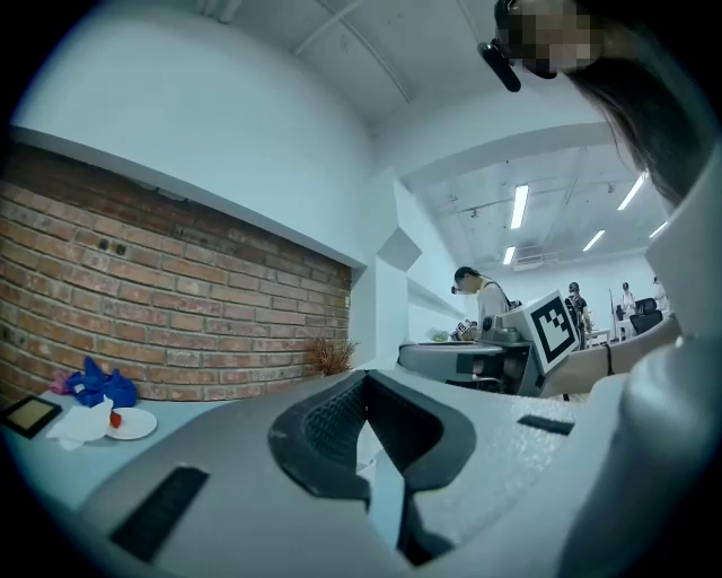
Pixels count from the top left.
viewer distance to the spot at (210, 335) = 45.5 cm
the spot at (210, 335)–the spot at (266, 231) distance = 47.1 cm
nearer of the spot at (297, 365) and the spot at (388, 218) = the spot at (297, 365)
